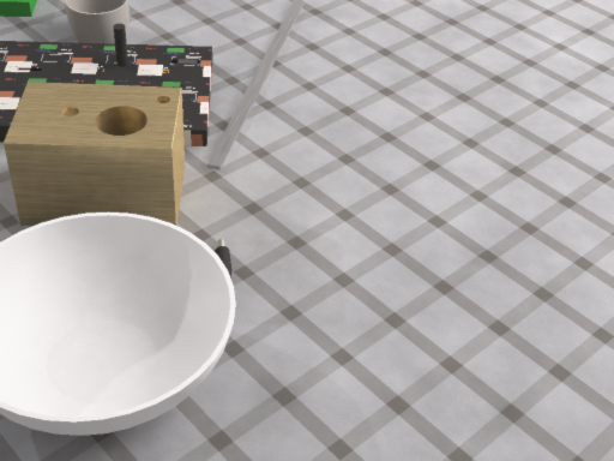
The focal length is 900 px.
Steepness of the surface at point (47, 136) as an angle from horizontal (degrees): 0°
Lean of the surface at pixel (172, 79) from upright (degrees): 90°
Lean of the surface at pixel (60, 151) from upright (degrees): 1°
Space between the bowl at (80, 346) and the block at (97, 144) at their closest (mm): 44 mm
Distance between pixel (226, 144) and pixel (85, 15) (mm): 206 mm
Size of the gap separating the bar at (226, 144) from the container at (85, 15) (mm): 136 mm
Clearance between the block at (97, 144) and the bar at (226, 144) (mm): 18 mm
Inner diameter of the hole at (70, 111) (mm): 12 mm
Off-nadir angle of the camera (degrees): 48°
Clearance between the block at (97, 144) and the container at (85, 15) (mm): 177 mm
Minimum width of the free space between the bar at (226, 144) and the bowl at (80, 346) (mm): 135 mm
